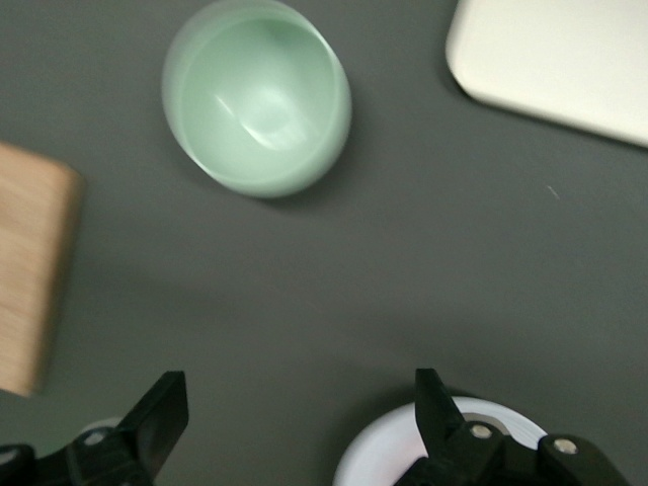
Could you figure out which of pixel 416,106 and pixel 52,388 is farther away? Pixel 52,388
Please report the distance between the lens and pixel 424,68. Around 33.4 cm
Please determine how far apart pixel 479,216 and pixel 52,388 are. Around 46.7 cm
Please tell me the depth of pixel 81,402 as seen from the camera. Around 41.1 cm
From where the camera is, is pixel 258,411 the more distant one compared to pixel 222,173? Yes
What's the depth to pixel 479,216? Around 35.2 cm
